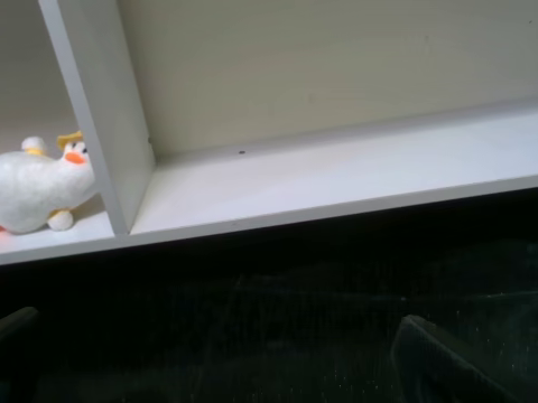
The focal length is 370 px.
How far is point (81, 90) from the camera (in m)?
0.263
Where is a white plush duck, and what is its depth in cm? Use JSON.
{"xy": [36, 186], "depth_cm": 32.4}
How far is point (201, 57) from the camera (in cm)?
42.9
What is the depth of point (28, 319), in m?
0.087
